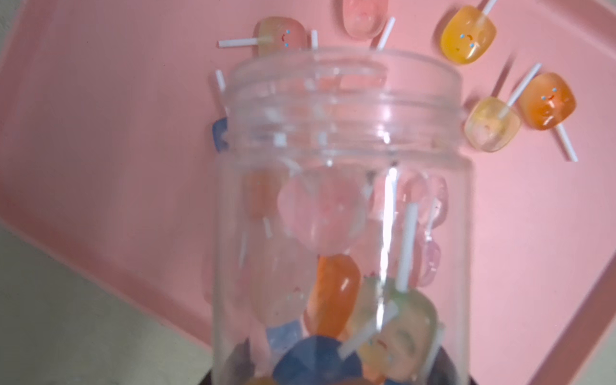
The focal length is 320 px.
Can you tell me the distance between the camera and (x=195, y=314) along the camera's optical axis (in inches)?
6.92

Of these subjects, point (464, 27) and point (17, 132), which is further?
point (17, 132)

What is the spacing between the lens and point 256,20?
153mm

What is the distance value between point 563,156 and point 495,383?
0.367ft

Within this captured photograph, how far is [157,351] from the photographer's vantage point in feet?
0.611

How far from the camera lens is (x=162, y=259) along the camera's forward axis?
0.175 metres

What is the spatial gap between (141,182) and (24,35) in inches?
3.26

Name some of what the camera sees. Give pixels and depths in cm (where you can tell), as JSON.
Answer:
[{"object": "pink tray", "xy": [97, 111], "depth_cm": 17.0}, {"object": "clear jar", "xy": [340, 180]}]

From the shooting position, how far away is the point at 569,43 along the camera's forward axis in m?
0.134

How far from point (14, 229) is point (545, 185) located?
0.871ft

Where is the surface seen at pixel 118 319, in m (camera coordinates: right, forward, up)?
(-0.100, 0.187, -0.063)

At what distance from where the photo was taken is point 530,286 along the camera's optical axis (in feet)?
0.494

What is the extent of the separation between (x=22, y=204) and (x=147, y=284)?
0.075 m

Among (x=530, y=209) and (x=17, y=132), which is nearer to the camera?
(x=530, y=209)

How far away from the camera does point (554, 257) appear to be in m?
0.147

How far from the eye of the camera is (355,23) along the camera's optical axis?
145mm

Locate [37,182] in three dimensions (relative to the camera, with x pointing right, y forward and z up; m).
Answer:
(-0.136, 0.180, 0.005)

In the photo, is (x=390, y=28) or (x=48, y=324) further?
(x=48, y=324)
